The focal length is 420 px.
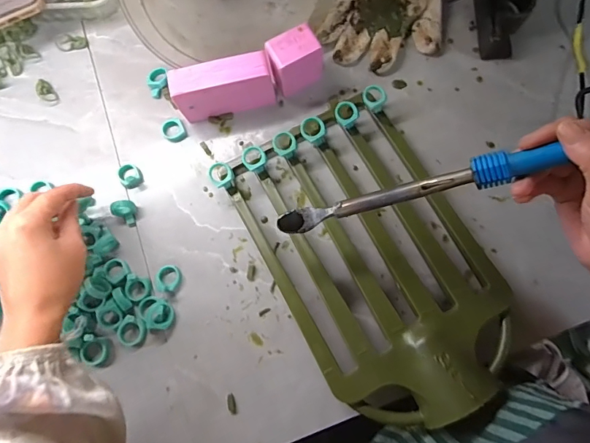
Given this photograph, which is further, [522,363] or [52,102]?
[522,363]

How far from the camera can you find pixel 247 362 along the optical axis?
443 mm

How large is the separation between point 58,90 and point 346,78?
0.356 m

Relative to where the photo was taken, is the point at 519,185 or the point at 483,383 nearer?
the point at 519,185

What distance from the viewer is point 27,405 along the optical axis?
312 millimetres

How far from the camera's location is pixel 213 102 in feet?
1.524

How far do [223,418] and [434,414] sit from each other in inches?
8.12

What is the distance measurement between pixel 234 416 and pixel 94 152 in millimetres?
335

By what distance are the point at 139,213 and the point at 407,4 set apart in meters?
0.418

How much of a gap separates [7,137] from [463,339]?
0.558 meters

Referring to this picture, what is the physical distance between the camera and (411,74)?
501mm

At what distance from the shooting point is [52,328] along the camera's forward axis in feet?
1.144

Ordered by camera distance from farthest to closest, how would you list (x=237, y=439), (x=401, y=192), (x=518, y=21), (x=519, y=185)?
(x=518, y=21), (x=237, y=439), (x=401, y=192), (x=519, y=185)

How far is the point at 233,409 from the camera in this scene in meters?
0.435

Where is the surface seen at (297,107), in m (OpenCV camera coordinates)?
(0.004, -0.139, 0.495)

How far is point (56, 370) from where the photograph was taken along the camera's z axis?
33.8 centimetres

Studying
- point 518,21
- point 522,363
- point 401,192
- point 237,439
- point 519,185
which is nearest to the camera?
point 519,185

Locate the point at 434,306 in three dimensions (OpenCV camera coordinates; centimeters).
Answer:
(13.7, 8.2, 40.7)

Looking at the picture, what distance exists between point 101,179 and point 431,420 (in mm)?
430

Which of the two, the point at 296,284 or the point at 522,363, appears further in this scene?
the point at 522,363

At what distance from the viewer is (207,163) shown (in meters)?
0.490

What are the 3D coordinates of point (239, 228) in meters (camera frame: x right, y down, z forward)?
(-0.061, 0.006, 0.471)

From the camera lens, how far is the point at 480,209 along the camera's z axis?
0.455 meters
